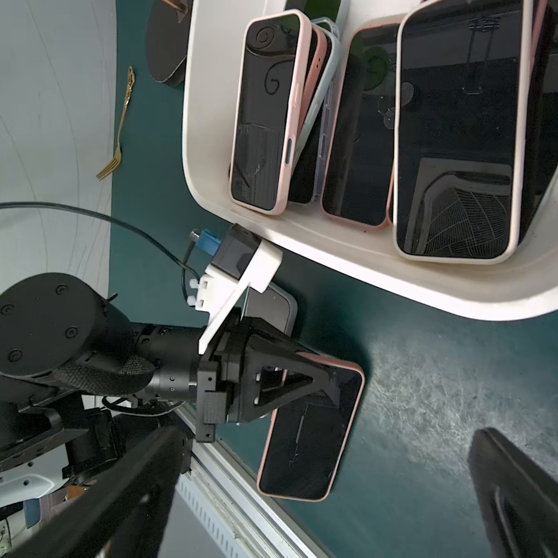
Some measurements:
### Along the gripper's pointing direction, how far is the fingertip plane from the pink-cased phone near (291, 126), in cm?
22.1

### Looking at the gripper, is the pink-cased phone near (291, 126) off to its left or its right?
left

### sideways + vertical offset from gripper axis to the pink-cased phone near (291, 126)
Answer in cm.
left by 2.3, up by 7.3

